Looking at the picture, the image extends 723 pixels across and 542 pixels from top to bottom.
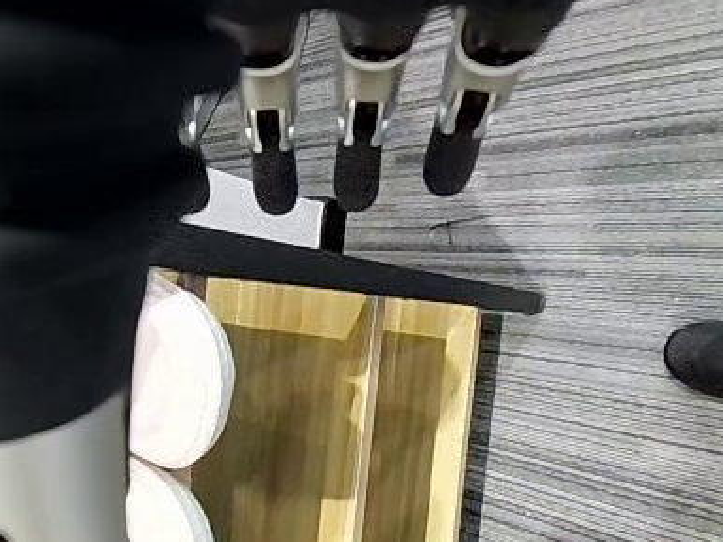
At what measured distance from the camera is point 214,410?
10.16 inches

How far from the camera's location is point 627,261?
63.9 cm

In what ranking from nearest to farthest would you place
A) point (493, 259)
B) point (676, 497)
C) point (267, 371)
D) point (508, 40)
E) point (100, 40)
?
point (100, 40)
point (508, 40)
point (267, 371)
point (676, 497)
point (493, 259)

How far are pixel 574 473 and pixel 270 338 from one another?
0.360m

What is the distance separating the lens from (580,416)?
0.644m

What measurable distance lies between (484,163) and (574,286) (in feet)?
0.559

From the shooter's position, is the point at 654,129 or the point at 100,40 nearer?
the point at 100,40

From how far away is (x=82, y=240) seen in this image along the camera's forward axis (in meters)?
0.044

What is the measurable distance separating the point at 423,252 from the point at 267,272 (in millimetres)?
456

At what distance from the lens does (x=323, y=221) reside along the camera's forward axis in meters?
0.786

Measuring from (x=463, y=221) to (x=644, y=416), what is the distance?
0.271 m

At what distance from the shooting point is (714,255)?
0.604 metres

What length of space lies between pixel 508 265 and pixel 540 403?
5.97 inches

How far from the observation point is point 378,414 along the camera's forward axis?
2.020 ft

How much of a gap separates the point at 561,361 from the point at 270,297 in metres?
0.336

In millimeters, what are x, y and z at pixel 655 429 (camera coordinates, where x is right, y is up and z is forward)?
(271, -151, 609)

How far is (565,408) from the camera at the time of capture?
0.651 m

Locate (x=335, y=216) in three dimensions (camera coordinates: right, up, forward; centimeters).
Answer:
(-3.6, 7.2, 79.8)

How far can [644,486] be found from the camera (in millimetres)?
608

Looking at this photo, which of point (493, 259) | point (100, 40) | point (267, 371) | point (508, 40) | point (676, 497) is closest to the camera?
point (100, 40)

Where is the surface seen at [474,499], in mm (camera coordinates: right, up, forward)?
(126, -259, 687)

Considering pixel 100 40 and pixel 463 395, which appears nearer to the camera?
pixel 100 40

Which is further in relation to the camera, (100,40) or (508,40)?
(508,40)
